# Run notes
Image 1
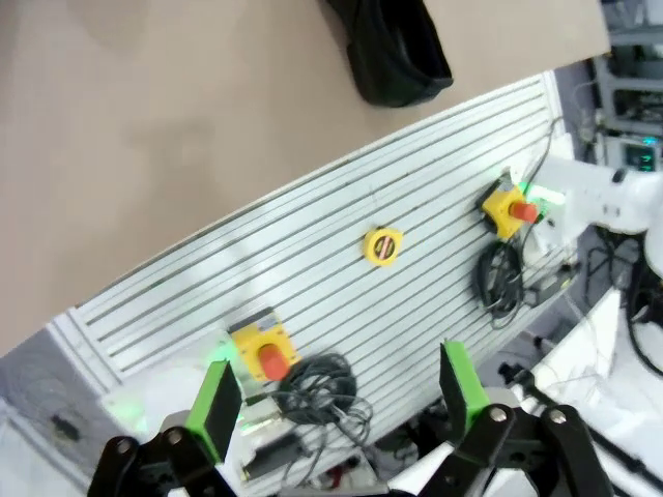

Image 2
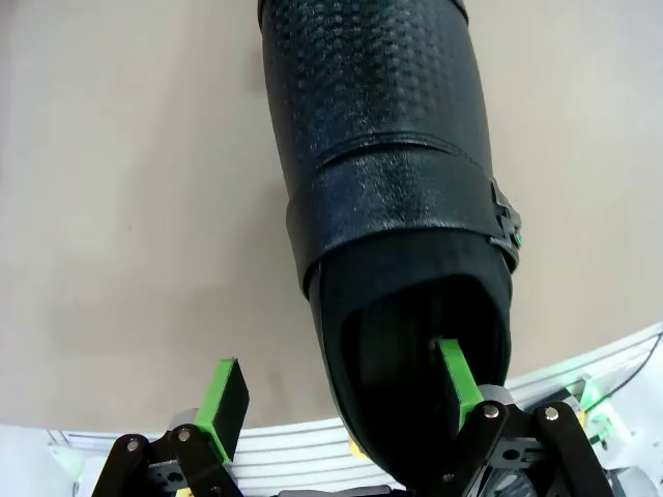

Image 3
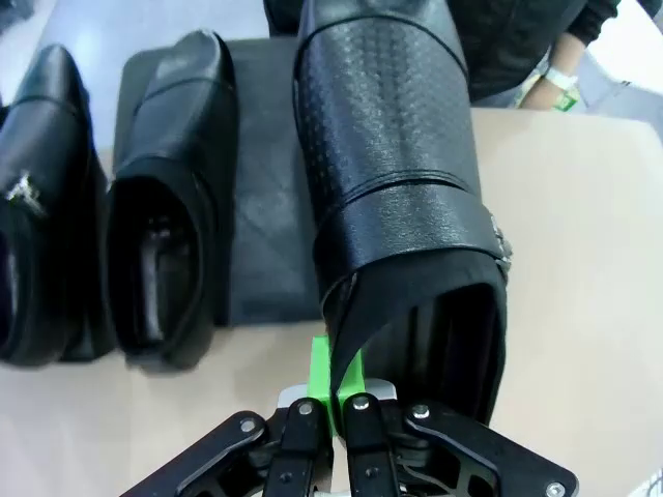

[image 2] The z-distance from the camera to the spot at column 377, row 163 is 104 millimetres.
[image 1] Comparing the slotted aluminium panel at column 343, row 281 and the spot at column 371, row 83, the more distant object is the slotted aluminium panel at column 343, row 281.
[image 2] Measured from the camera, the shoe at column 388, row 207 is 102 millimetres away.
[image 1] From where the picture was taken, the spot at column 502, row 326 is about 766 millimetres away.
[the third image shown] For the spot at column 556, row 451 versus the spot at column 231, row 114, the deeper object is the spot at column 556, row 451.
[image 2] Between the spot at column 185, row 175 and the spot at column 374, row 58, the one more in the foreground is the spot at column 374, row 58.
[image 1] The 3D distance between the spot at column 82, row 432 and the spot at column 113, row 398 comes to 1229 millimetres.
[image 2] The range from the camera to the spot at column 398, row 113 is 106 millimetres.
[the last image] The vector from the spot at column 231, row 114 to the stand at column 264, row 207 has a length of 78 millimetres.
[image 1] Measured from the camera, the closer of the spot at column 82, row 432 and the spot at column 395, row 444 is the spot at column 82, row 432.
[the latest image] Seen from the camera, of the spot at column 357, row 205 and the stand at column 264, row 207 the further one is the stand at column 264, row 207.
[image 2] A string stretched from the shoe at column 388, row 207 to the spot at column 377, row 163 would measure 14 millimetres.
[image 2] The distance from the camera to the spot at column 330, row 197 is 106 millimetres.
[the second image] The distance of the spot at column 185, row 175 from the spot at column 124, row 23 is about 83 millimetres.
